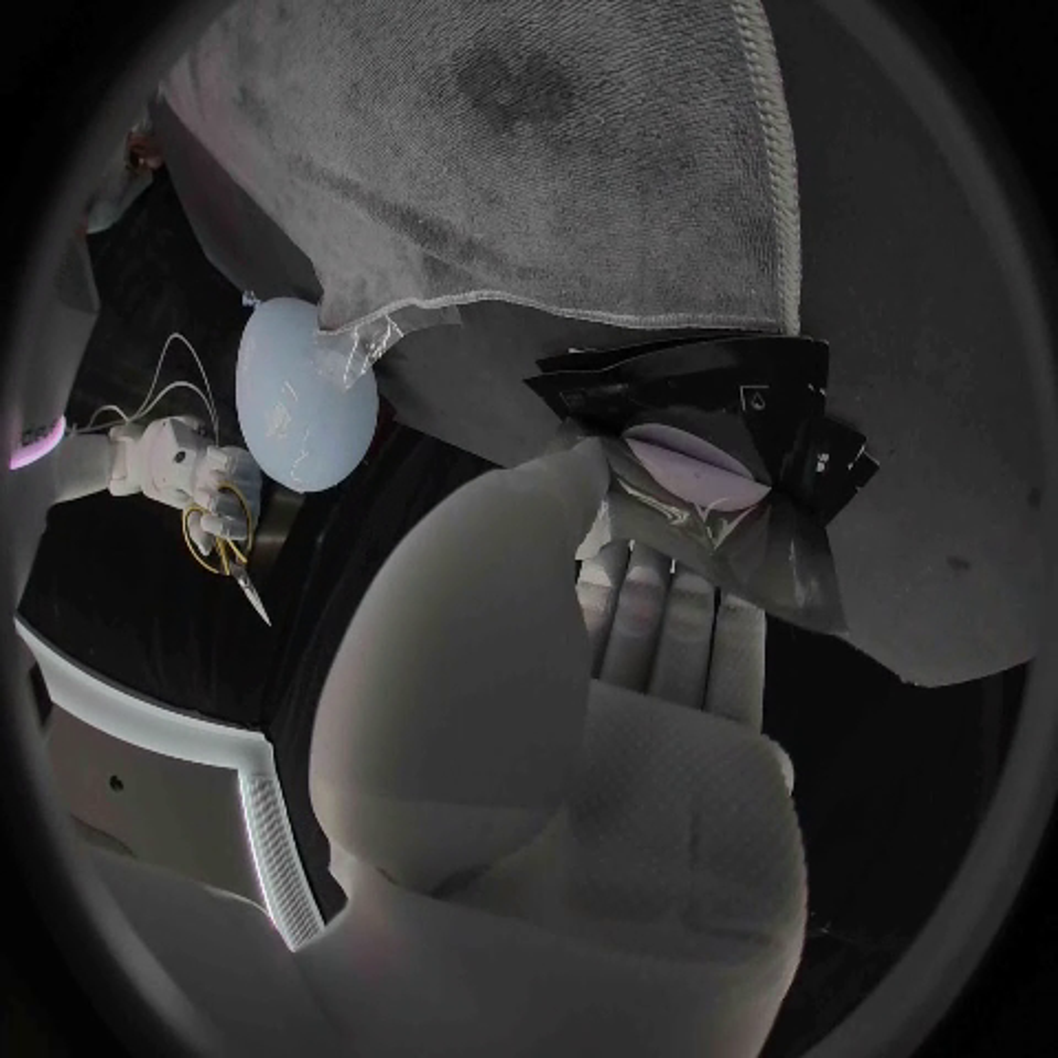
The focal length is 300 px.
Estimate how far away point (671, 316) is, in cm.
9.3
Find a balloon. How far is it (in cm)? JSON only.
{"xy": [303, 397], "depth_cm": 25.1}
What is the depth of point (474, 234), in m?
0.109
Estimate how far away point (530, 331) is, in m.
0.160
